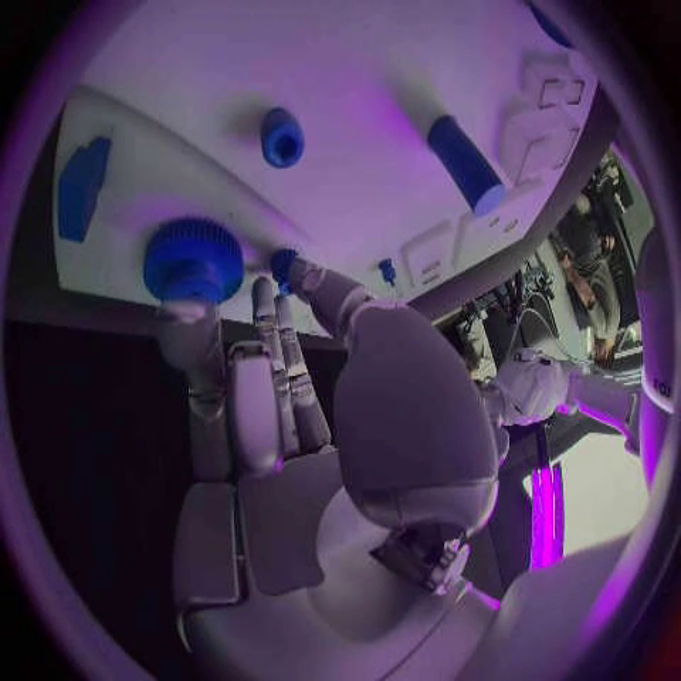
Query: Estimate how far from the lens the blue cylinder seen at x=466, y=162 is. I need it in meters.
Result: 0.052 metres
Query: How far from the camera would you say pixel x=244, y=298 is, in meters?
Result: 0.155 metres
Query: How far from the blue cylinder seen at x=466, y=162 is the blue gear seen at x=192, y=258, in meters?
Result: 0.130 metres
Query: Looking at this photo, what's the depth of the blue gear seen at x=192, y=258, in meters?
Result: 0.079 metres
Query: Depth reading at pixel x=176, y=250, in meters?
Result: 0.072 metres
Query: Pixel x=397, y=247 nearer to the lens than pixel x=197, y=260?
Result: nope
Query: distance camera pixel x=399, y=186
I need it in meters.
Result: 0.102 metres
